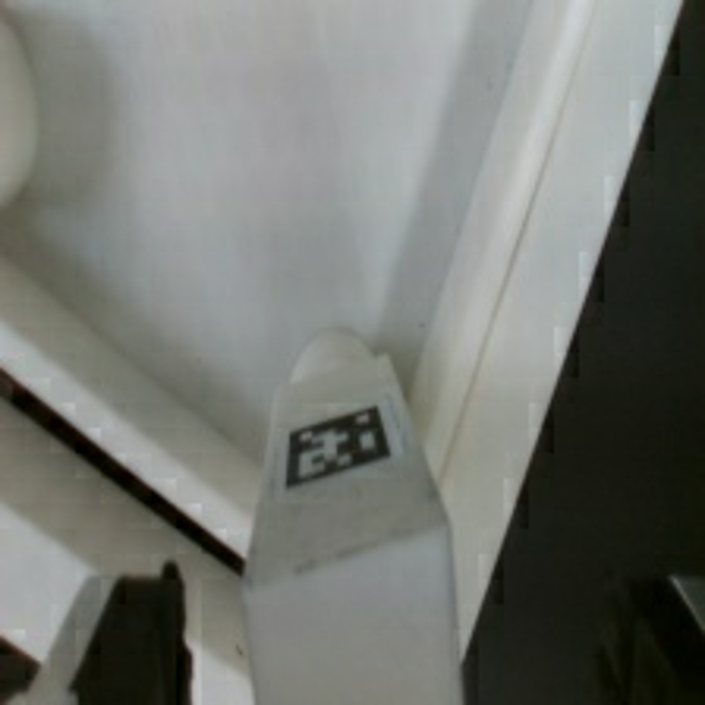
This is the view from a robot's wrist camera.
Give me the difference in range between point [643, 291] and point [67, 48], the first being farther. Give it in meters. 0.027 m.
Give me the difference in range between point [593, 347] and point [199, 86], the first being farther. Give it in meters. 0.023 m.
Depth estimate for point [196, 218], please. Give it in meters. 0.148 m.
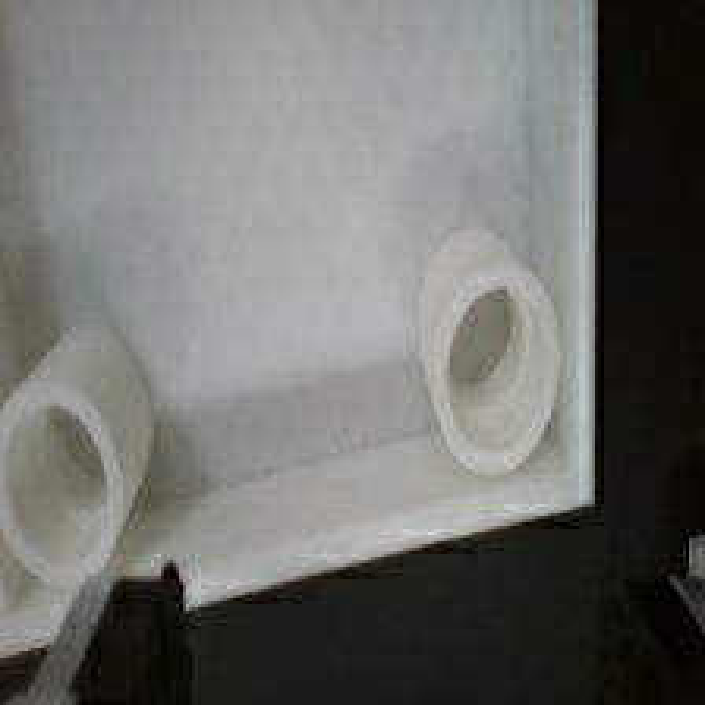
Give me the difference in range between point [272, 640] and point [20, 489], the first being farther. Give it in meters. 0.040 m.
Depth estimate for point [583, 294], please. Give it in meters. 0.125 m.
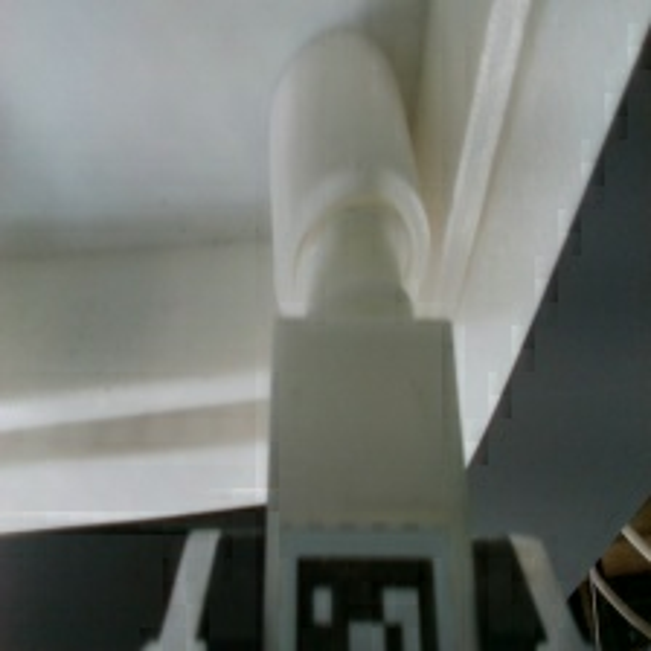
Give me the difference in range between point [45, 588] and point [626, 300], the first being farther. Give it in meters. 0.045 m.
Depth estimate for point [91, 184], please. Give it in meters. 0.102 m.
